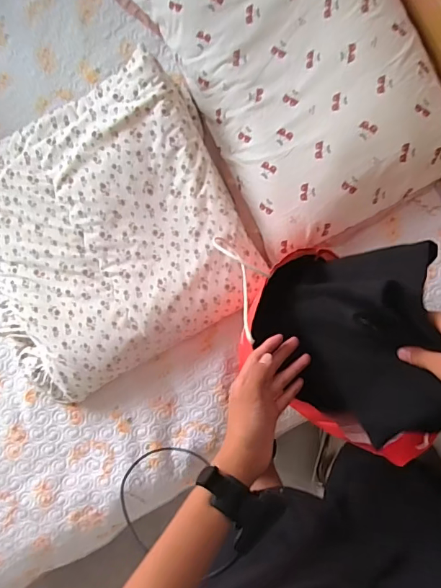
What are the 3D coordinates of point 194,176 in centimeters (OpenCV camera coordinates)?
(-4.7, -21.6, 83.6)

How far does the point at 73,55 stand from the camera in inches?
39.24

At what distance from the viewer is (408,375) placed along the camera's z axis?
0.495 m

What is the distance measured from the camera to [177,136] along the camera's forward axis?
2.743 ft

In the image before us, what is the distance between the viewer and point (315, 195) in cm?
82.0

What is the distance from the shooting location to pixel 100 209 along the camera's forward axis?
852 mm

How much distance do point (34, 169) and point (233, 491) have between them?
2.354 ft

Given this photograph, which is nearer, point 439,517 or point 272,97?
point 272,97

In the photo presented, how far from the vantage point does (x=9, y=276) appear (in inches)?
34.73

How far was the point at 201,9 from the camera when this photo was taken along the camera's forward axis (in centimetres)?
87.9

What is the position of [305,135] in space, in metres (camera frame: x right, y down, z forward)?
(0.154, -0.285, 0.821)

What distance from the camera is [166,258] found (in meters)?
0.854

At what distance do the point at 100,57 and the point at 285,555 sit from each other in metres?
1.012

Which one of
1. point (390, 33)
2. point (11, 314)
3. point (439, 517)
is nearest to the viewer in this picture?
point (390, 33)

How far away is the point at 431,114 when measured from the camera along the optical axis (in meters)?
0.786

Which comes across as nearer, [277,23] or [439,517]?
[277,23]

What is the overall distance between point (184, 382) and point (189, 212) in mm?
353

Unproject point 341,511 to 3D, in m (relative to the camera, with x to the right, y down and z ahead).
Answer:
(0.164, 0.297, 0.579)

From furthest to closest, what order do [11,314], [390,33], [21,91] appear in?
[21,91]
[11,314]
[390,33]

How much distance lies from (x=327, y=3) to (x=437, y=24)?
199 mm

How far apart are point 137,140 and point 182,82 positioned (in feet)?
0.723

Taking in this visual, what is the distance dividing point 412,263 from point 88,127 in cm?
65.1
